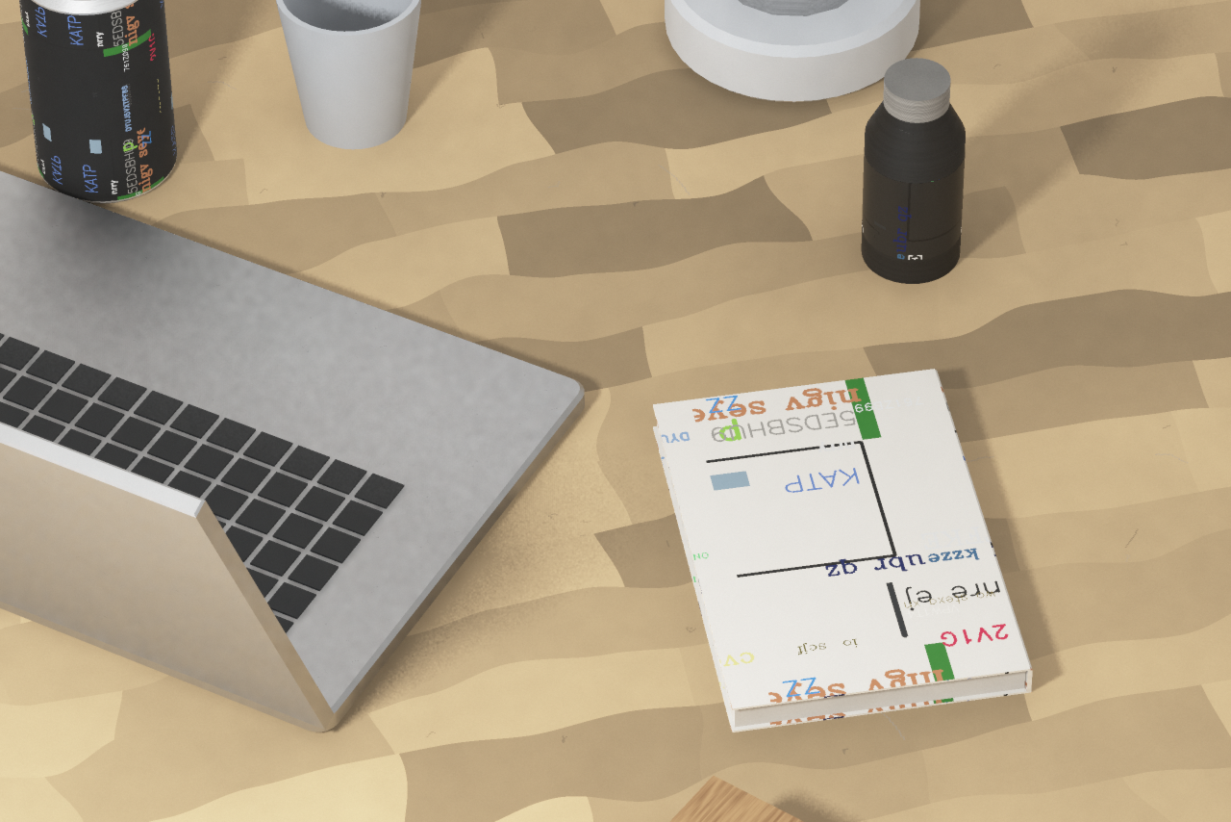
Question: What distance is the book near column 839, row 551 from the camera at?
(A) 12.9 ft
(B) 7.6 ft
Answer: (B)

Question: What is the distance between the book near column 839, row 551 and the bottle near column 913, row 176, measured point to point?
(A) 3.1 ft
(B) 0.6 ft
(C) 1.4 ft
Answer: (B)

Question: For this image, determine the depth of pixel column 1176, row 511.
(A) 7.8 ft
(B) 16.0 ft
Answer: (A)

